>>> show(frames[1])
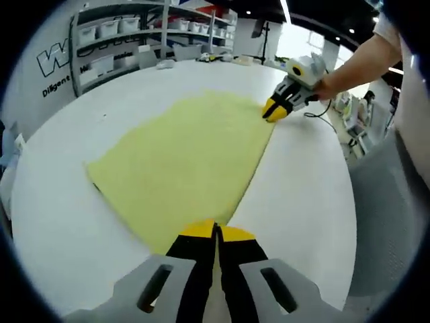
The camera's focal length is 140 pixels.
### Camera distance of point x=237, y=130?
258 millimeters

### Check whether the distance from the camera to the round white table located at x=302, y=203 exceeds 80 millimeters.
yep

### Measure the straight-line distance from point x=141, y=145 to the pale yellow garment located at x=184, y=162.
83 millimeters

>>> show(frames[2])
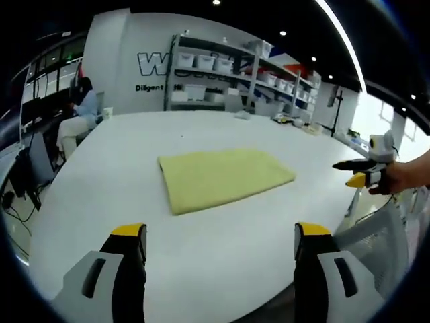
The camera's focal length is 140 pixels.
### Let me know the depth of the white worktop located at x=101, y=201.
216 millimeters

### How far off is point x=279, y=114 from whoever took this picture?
1318 millimeters

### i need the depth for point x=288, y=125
1309 millimeters

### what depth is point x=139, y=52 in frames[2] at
1700 millimeters

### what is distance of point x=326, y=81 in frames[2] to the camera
3776 millimeters

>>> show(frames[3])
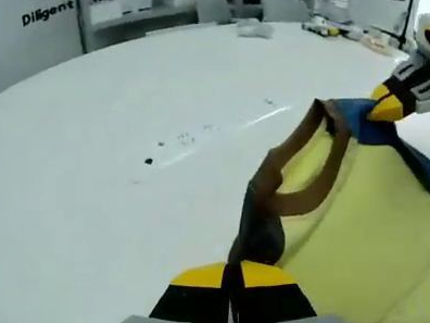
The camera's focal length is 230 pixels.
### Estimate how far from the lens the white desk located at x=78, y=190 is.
235 millimeters

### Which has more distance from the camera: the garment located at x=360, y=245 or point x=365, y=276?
the garment located at x=360, y=245

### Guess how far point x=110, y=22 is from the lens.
1400 millimeters

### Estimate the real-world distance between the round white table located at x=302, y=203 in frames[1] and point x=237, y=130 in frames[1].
166 millimeters

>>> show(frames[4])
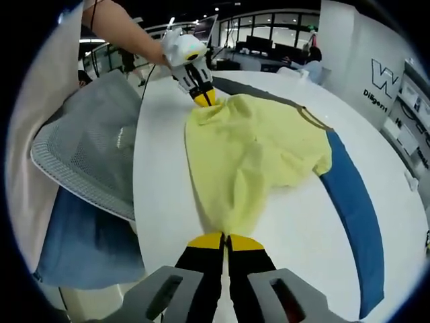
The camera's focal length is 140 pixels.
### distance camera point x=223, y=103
304 millimeters

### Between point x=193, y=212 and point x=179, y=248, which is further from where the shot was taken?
point x=193, y=212

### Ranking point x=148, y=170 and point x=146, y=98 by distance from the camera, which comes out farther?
point x=146, y=98

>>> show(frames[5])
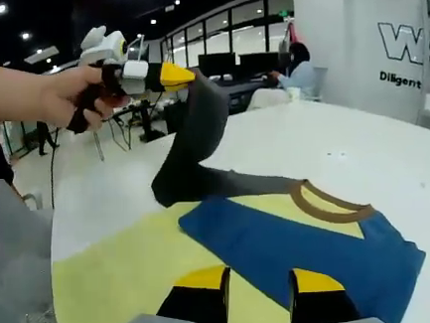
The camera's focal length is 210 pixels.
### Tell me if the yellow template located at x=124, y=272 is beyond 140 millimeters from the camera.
yep

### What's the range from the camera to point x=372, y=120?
652 millimeters

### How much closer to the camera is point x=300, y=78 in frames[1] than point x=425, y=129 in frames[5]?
298 millimeters

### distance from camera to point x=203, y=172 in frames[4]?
205 millimeters

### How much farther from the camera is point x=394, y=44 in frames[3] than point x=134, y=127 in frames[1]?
1141 millimeters

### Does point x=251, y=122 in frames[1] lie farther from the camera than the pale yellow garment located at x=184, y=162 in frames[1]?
yep

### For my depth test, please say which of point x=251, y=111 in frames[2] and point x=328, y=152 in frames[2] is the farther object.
point x=251, y=111 in frames[2]

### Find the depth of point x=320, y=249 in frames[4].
133 millimeters

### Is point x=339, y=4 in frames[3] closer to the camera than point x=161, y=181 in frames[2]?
nope

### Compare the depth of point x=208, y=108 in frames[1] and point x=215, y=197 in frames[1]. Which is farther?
point x=208, y=108 in frames[1]

